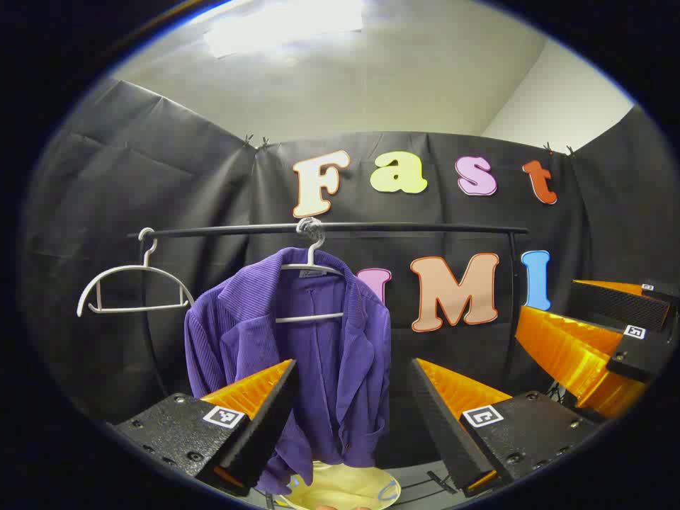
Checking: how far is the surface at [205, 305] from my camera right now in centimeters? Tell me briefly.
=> Somewhere near 22.7 cm.
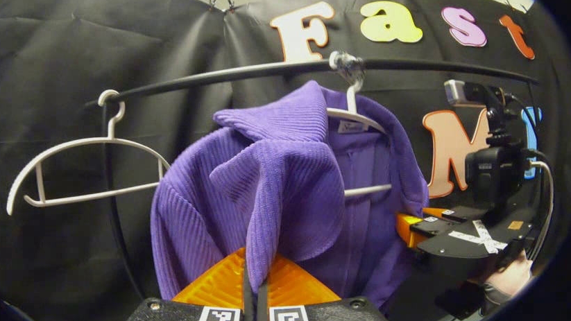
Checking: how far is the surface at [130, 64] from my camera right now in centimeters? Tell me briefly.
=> Somewhere near 46.0 cm.
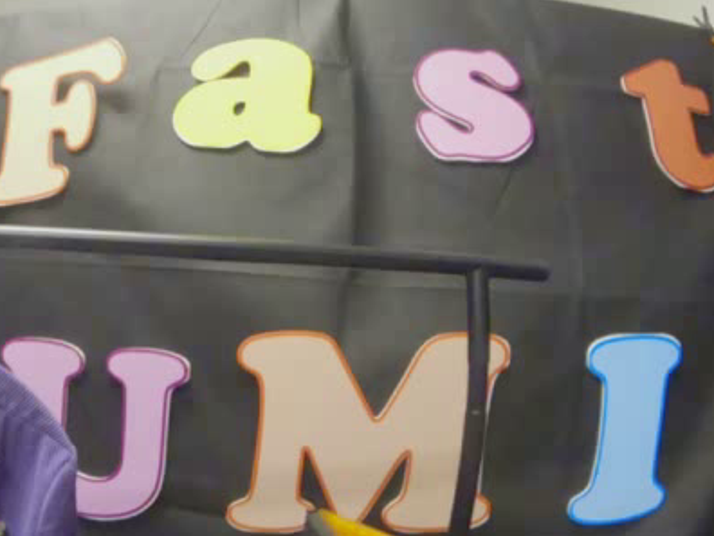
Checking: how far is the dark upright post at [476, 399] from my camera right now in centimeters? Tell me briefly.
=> Somewhere near 40.9 cm.
